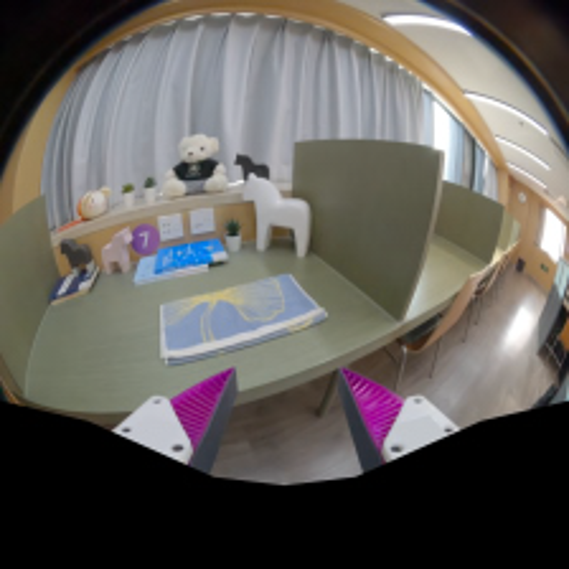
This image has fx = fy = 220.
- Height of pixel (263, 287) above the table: 1.7 centimetres
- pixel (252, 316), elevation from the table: 1.5 centimetres
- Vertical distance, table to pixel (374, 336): 0.0 centimetres
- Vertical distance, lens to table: 32.9 centimetres
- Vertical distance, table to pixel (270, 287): 1.7 centimetres
